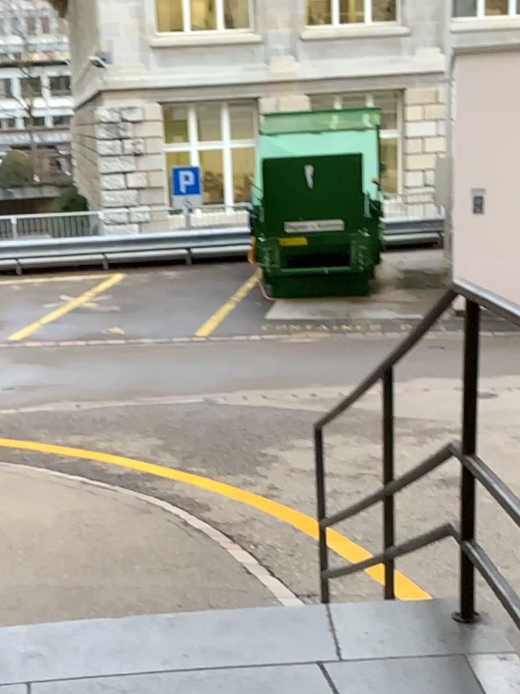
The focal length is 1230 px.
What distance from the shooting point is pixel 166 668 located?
10.3ft

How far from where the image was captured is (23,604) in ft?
12.6

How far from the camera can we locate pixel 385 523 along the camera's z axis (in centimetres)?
374

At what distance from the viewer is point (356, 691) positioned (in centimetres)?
301

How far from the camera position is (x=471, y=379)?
318cm

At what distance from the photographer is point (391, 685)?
3.04m
